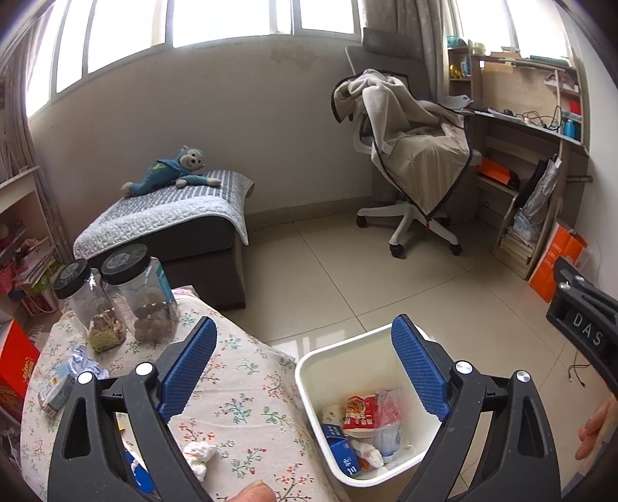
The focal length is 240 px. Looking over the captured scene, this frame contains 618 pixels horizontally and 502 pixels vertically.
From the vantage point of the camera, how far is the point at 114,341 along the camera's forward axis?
1.068 feet

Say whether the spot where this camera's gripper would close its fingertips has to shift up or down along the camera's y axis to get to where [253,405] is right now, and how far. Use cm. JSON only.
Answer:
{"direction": "down", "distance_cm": 16.5}

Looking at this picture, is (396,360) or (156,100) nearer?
(396,360)

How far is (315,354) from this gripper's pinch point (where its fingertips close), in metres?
0.235

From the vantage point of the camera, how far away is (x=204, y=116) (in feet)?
2.992

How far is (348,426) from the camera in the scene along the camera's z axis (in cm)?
38.4

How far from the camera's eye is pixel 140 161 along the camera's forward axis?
0.899 metres

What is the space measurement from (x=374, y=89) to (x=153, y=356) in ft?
3.273

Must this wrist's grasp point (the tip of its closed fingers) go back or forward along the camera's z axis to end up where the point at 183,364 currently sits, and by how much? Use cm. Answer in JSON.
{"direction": "back", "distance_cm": 5.4}

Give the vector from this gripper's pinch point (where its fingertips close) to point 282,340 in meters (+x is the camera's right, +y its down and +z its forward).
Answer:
(-0.063, 0.215, 0.542)

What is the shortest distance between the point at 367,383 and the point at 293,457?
25.1 centimetres

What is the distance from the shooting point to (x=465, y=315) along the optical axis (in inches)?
26.77

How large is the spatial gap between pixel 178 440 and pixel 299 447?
161 millimetres

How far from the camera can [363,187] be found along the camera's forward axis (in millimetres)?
1377

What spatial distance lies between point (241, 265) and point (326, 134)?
830mm

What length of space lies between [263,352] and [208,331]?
0.912 feet

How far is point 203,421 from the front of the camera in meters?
0.241

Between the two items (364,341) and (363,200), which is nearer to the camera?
(364,341)

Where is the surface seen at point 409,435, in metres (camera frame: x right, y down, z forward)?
(0.218, 0.373, 0.356)

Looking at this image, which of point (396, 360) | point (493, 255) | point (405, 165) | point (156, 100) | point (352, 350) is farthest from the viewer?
point (493, 255)

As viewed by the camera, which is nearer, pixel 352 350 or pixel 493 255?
pixel 352 350

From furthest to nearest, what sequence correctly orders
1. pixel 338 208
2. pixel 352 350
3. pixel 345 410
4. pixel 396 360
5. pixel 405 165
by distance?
1. pixel 338 208
2. pixel 405 165
3. pixel 345 410
4. pixel 396 360
5. pixel 352 350

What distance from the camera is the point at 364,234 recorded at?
117.6 centimetres

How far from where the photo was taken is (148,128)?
833mm

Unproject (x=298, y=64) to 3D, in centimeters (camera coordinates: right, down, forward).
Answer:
(-3.0, -95.2, 90.2)

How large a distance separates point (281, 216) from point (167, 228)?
0.809m

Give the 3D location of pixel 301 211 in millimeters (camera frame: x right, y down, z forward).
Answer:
(-14, -249, 1323)
